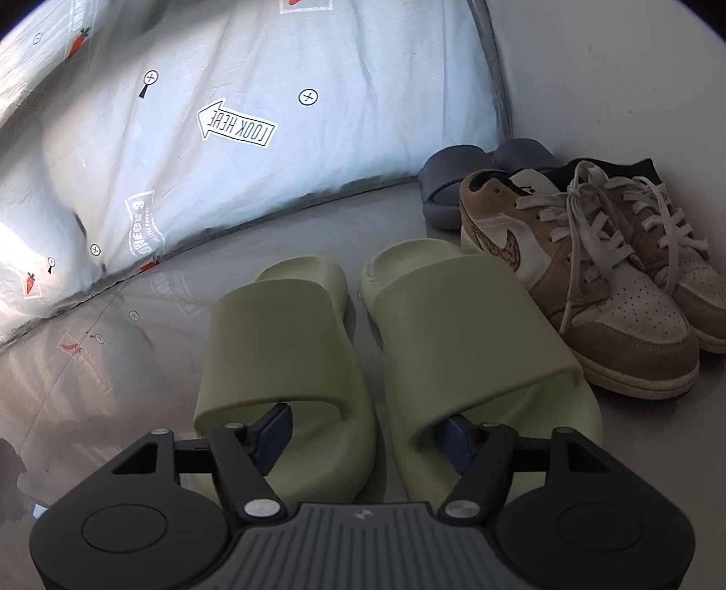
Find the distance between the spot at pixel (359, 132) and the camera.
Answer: 48.6 centimeters
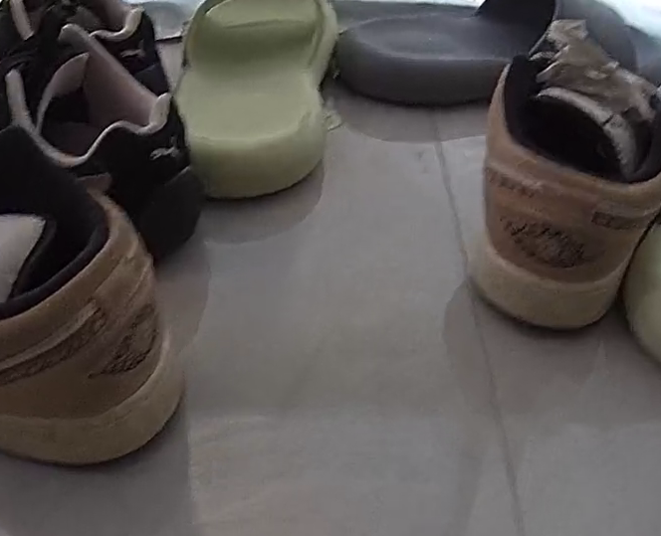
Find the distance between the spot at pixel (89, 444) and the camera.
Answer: 26.9 centimeters
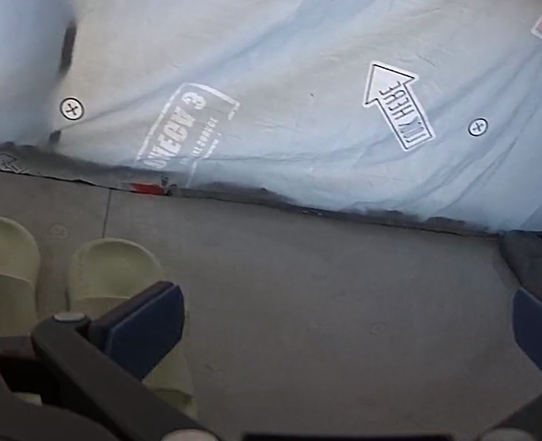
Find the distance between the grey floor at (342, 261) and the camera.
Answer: 68.3 centimeters
